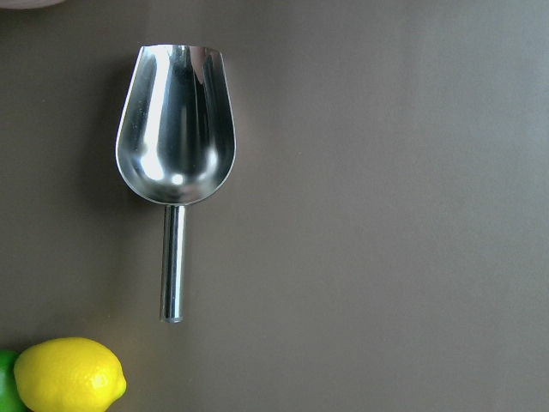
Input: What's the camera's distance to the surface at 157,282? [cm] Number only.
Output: 37.3
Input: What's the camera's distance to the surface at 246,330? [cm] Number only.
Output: 38.2
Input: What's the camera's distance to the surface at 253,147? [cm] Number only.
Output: 37.1
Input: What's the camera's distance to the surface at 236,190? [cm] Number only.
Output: 37.3
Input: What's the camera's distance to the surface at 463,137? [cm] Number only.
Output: 38.5
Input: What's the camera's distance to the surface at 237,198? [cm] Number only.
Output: 37.3
